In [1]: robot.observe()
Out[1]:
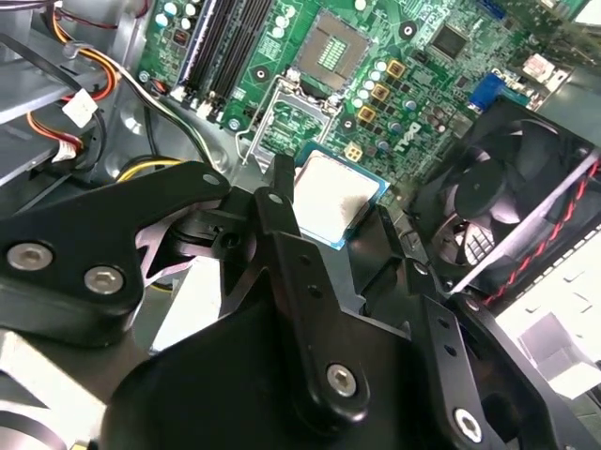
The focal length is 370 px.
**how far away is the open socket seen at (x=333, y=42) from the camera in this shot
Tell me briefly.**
Roughly 0.256 meters.

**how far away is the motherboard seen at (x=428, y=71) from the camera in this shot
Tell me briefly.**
Approximately 0.266 meters.

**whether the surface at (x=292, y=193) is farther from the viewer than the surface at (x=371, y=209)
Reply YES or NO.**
NO.

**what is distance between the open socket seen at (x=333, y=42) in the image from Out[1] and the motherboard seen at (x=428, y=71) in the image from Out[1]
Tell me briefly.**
approx 0.072 meters

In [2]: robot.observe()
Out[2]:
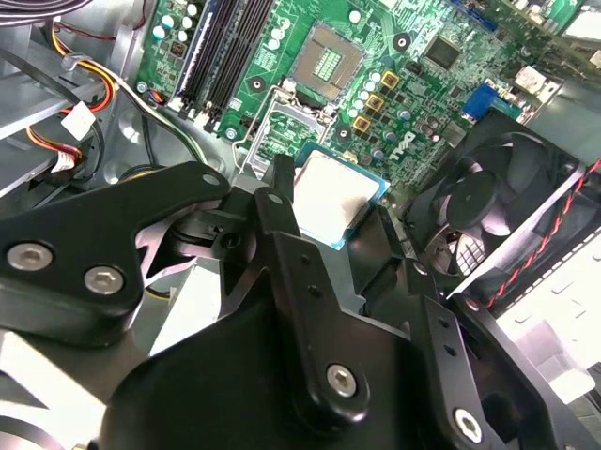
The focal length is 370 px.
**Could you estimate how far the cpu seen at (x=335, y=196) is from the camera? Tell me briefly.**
0.149 meters.

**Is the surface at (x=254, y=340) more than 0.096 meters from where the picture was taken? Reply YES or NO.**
NO.

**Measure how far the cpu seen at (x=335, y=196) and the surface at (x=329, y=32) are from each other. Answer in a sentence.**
That's roughly 0.158 meters.

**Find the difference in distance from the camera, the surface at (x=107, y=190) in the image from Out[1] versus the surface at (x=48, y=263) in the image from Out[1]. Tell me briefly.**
Around 0.023 meters, I think.

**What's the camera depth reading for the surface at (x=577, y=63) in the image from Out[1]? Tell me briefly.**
Approximately 0.226 meters.

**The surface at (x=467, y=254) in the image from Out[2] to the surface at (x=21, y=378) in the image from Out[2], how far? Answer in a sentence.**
I get 0.201 meters.

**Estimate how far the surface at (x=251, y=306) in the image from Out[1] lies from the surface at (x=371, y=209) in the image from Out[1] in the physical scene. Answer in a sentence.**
It's about 0.088 meters.

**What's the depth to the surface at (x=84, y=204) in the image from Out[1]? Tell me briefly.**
Maybe 0.077 meters.

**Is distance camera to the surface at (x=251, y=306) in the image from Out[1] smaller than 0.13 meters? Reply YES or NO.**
YES.

